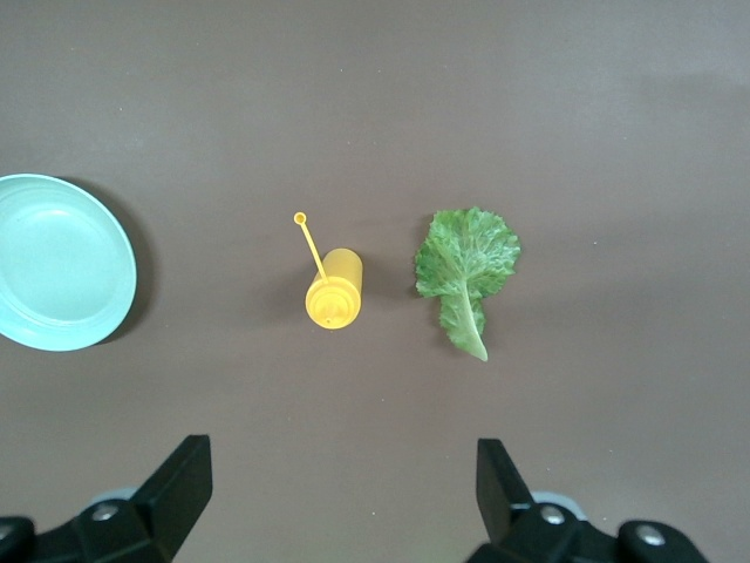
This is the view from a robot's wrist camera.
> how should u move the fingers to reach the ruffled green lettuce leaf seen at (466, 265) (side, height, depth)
11.4 cm right, 3.9 cm up and 34.9 cm forward in the hand's frame.
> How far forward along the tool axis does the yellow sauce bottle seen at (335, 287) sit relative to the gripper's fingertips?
21.9 cm ahead.
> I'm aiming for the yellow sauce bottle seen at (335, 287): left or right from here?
I'd say left.
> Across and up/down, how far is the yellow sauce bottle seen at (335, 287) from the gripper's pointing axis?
To center the yellow sauce bottle seen at (335, 287) on the tool axis, the gripper moves 2.2 cm left and 3.1 cm up.
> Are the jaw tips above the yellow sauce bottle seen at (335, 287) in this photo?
No.
